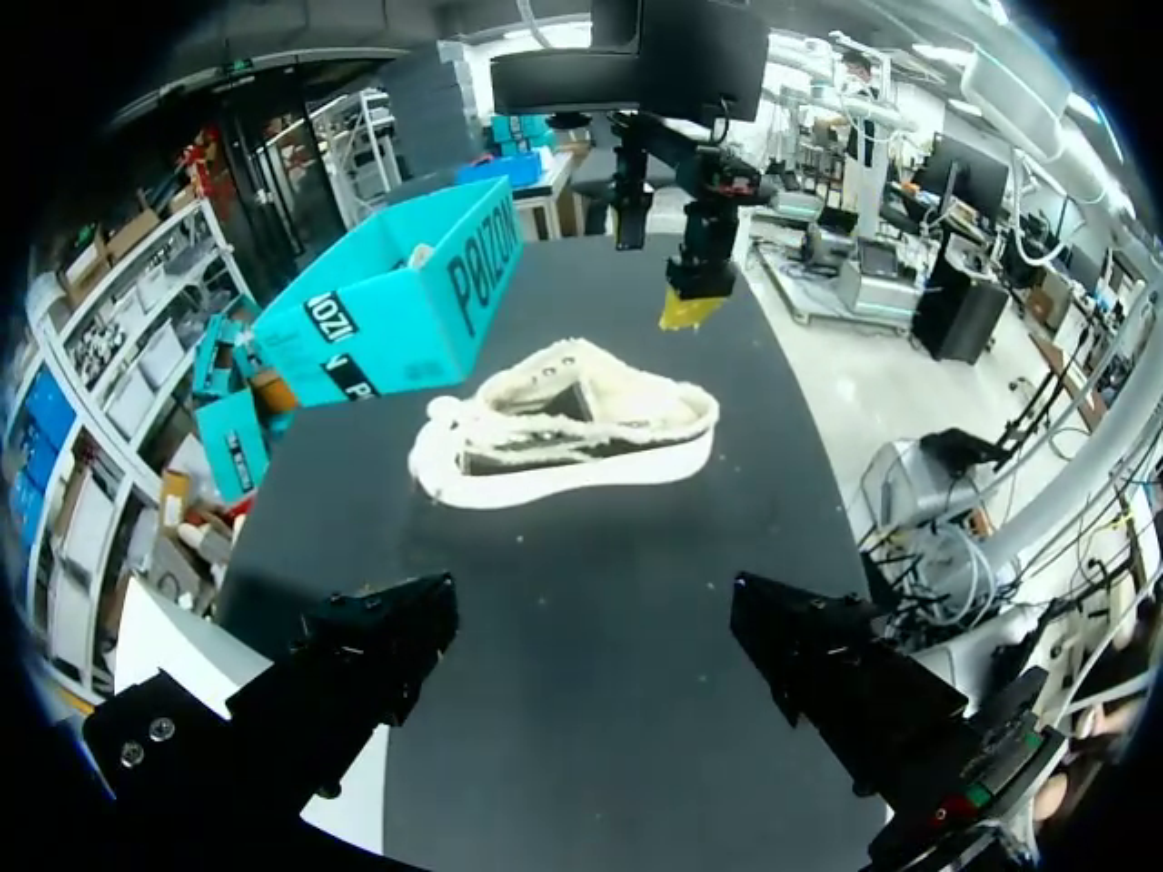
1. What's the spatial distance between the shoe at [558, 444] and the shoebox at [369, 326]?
10.5 in.
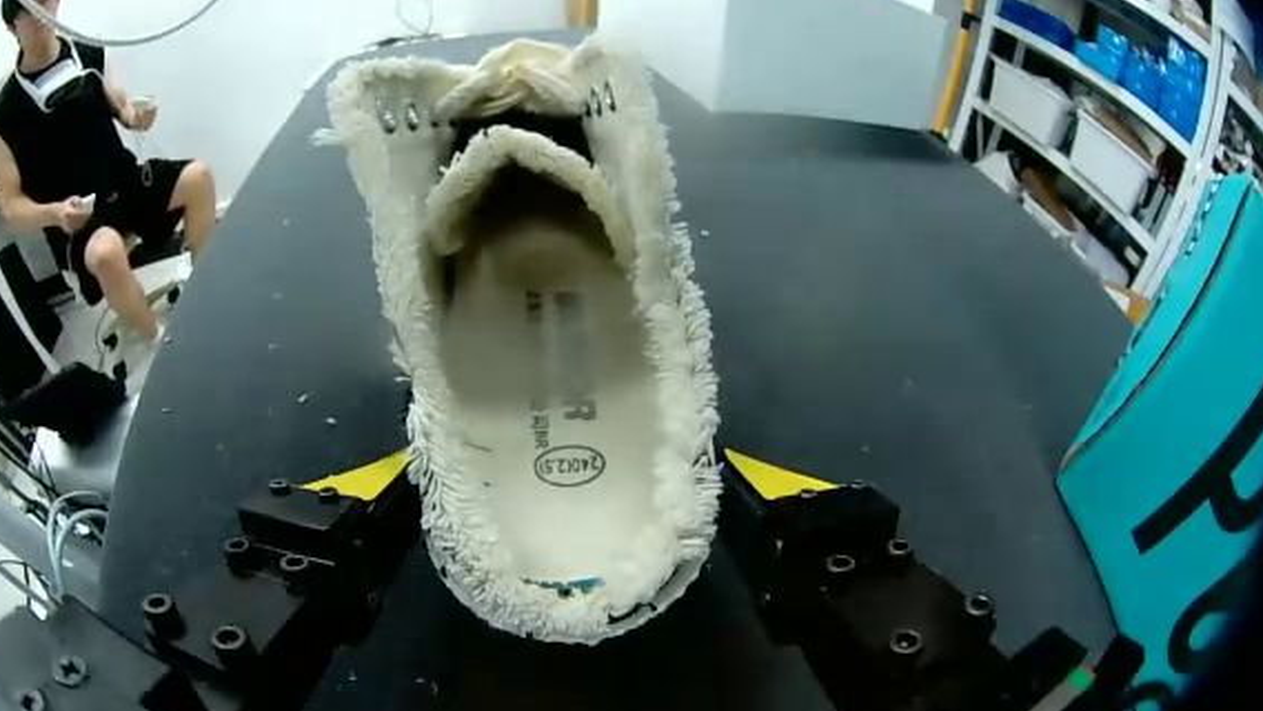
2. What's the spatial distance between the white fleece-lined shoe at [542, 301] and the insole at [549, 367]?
0.9 in.
